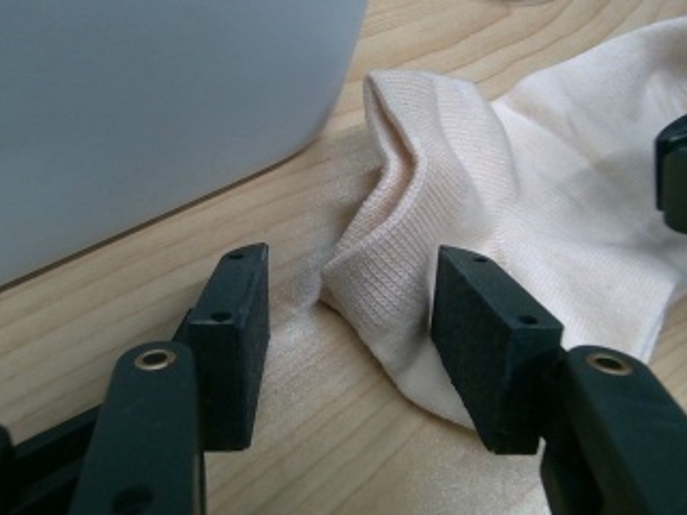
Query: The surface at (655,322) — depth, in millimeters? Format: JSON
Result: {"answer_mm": 107}
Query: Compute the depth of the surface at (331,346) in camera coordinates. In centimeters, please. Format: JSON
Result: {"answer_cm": 11.0}
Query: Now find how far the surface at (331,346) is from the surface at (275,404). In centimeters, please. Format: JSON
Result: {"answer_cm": 1.9}
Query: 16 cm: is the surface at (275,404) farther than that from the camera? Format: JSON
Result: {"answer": false}
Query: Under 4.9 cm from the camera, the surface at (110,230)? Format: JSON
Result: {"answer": false}
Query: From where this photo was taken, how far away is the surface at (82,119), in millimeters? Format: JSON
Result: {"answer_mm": 77}
